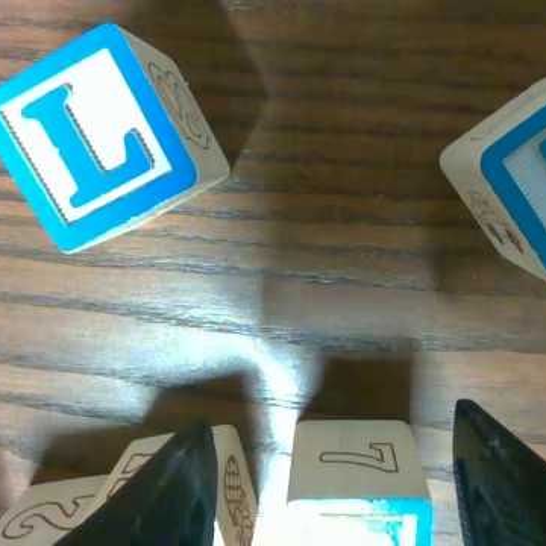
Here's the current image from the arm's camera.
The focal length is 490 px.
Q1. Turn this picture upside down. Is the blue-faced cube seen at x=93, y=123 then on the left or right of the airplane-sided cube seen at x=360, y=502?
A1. right

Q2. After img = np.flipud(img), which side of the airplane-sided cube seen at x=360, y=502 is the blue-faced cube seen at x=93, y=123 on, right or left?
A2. left

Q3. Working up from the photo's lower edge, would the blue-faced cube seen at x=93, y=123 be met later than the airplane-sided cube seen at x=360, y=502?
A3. yes

